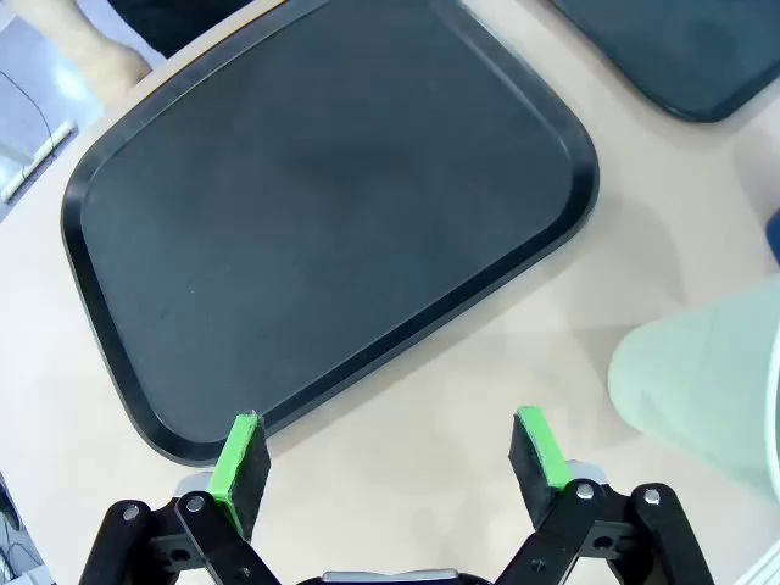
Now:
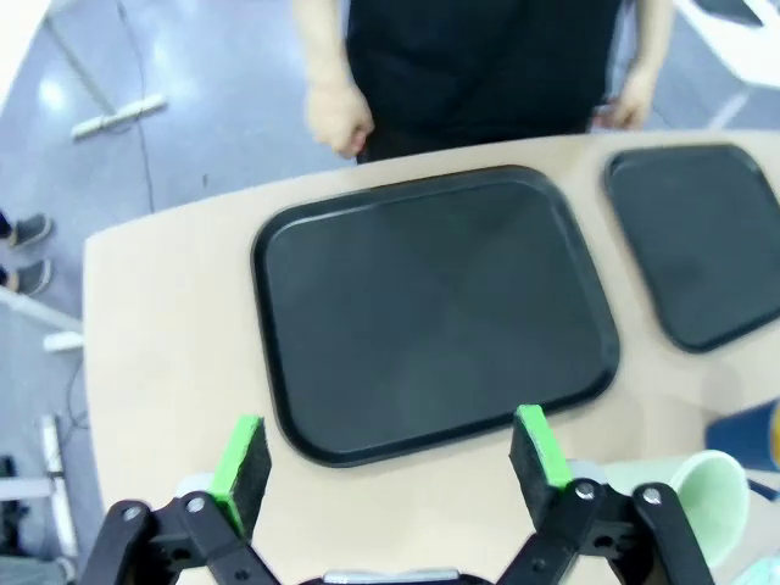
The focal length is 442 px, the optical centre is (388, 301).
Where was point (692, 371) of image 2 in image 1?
[714, 148]
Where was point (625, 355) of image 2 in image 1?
[606, 151]
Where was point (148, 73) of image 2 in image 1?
[49, 109]
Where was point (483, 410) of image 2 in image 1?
[400, 305]
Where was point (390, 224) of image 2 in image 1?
[203, 109]
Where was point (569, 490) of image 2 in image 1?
on the gripper
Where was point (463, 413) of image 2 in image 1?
[372, 321]
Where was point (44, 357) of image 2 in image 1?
hidden
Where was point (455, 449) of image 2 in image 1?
[379, 379]
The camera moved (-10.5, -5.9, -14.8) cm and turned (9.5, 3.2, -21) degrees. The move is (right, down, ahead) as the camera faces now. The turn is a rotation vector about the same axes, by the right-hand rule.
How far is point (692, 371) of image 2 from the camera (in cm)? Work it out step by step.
Same point in image 1: (714, 148)
Lens distortion: too large to triangulate
Estimated depth ≈ 41.6 cm
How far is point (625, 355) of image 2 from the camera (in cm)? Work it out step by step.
Same point in image 1: (606, 151)
Lens distortion: too large to triangulate
Estimated depth ≈ 42.1 cm
